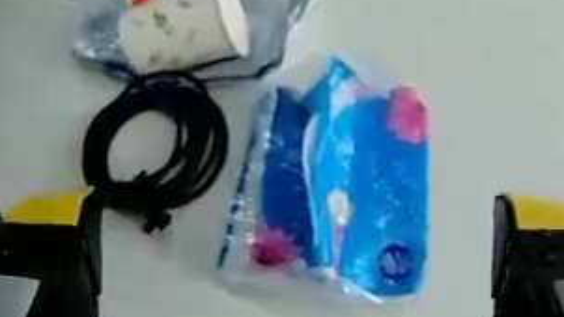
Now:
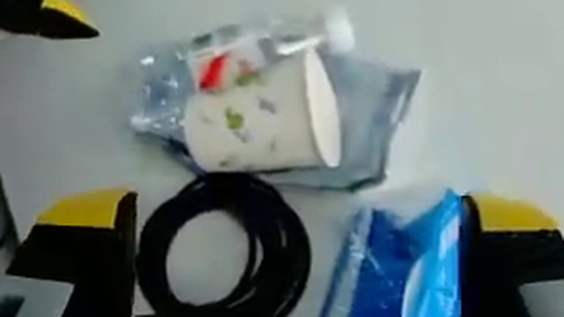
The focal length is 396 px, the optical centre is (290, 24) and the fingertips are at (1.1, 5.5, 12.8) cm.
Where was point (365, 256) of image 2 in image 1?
[273, 127]
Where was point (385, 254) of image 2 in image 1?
[290, 123]
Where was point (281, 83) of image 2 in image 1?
out of view
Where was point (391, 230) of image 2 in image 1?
[293, 103]
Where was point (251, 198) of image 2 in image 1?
[178, 98]
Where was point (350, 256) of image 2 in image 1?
[261, 129]
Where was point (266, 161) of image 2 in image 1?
[187, 52]
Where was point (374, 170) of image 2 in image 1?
[275, 56]
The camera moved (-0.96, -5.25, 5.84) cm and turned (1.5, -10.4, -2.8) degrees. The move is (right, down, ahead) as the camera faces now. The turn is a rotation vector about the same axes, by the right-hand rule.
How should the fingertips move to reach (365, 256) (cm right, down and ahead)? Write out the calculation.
Same point in image 1: (273, 127)
Lens distortion: too large to triangulate
Depth ≈ 18.3 cm
Right of the camera ≈ 4.0 cm
Down from the camera ≈ 12.4 cm
Offset = (right, down, depth) − fingertips = (4.0, 12.4, 18.3) − (1.1, 5.5, 12.8) = (2.9, 6.9, 5.5) cm
Between the fingers? no
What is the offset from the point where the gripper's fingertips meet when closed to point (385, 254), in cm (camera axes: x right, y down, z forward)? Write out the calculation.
Same point in image 1: (290, 123)
Lens distortion: too large to triangulate
Depth ≈ 17.8 cm
Right of the camera ≈ 5.0 cm
Down from the camera ≈ 12.1 cm
Offset = (right, down, depth) − fingertips = (5.0, 12.1, 17.8) − (1.1, 5.5, 12.8) = (3.9, 6.6, 5.0) cm
Between the fingers? no
